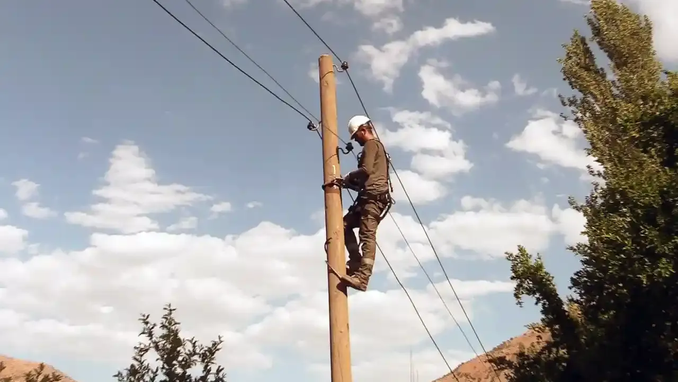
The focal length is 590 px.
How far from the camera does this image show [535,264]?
17.2 meters

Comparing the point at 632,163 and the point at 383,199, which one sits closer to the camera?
the point at 383,199

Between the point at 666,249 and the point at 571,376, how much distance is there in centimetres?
487

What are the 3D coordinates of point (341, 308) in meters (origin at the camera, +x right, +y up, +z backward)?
(0.02, -1.08, -5.48)

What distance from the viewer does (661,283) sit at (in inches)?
540

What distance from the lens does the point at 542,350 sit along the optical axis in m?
17.8

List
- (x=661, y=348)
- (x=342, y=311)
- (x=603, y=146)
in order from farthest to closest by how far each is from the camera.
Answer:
(x=603, y=146) → (x=661, y=348) → (x=342, y=311)

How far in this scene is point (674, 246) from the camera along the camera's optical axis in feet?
44.0

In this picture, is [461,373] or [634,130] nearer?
[634,130]

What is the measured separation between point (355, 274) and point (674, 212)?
10.9 meters

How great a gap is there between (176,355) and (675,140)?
13461 millimetres

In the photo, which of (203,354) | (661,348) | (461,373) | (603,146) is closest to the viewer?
(203,354)

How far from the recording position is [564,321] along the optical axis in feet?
56.1

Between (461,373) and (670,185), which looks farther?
(461,373)

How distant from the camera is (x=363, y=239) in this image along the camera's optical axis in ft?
20.3

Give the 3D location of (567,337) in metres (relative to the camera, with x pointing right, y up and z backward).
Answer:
(6.48, -4.16, -16.89)

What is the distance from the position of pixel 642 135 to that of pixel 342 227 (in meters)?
13.6

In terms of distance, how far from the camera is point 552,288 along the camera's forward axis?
17109mm

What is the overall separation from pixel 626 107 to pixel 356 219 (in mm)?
14055

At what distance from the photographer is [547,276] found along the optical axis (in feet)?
56.6

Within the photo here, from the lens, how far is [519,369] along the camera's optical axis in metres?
17.2

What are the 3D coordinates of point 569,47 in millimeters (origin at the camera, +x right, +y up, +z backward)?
(7984, 4970, -20625)

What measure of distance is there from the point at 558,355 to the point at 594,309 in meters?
2.05
